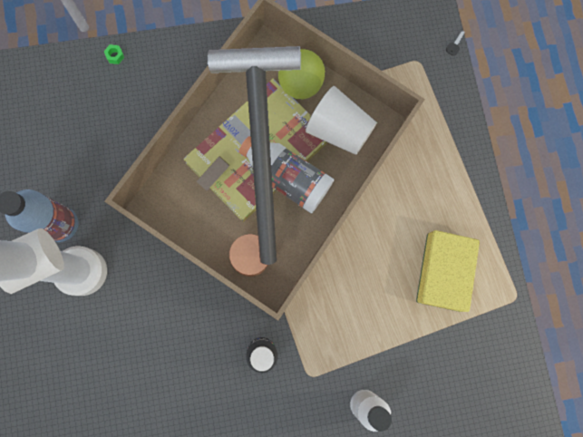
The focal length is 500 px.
As far as I can tell, the bottle seen at 294,176 is 72 cm from the camera.
As far as I can tell, the point at 511,164 is 152 cm from the camera.
As far as I can tell, the point at 361,210 is 81 cm from the camera.
As far as I can tell, the point at 208,213 is 79 cm from the camera.
